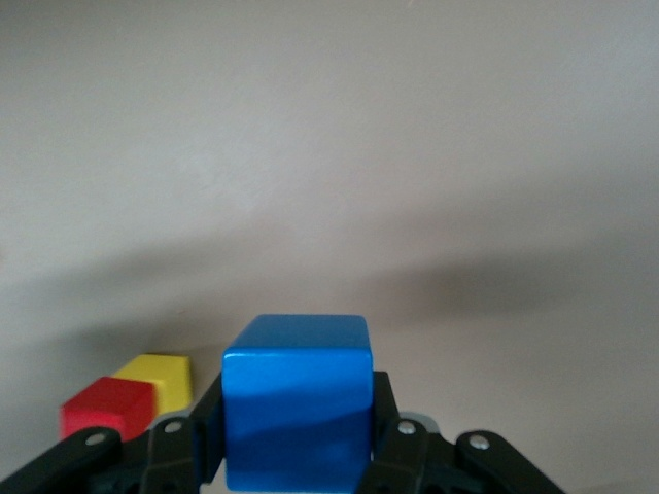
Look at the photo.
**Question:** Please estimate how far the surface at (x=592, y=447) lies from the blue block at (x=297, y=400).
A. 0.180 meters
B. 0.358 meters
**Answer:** B

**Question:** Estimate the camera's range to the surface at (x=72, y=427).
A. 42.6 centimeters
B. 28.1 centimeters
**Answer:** B

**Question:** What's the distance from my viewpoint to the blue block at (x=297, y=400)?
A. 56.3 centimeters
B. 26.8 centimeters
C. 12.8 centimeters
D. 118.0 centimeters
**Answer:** C

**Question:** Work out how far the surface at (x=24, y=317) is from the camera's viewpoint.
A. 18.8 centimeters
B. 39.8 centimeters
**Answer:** B

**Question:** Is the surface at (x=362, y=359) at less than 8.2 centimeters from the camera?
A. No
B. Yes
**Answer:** A

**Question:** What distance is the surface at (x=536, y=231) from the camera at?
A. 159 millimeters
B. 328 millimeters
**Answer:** B

